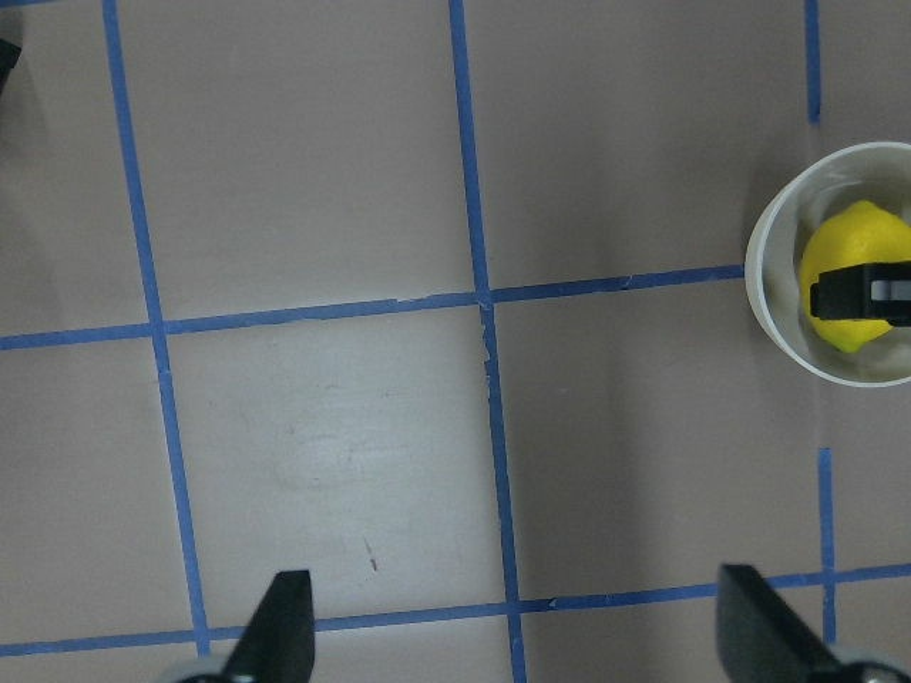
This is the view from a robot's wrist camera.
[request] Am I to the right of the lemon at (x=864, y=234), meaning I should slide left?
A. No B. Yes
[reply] A. No
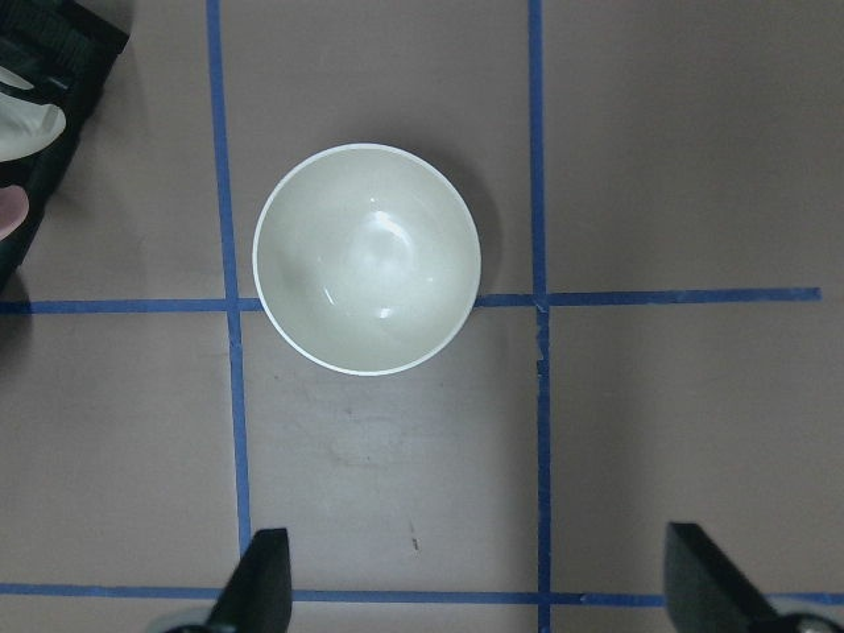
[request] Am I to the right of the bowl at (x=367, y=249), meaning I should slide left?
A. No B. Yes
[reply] B. Yes
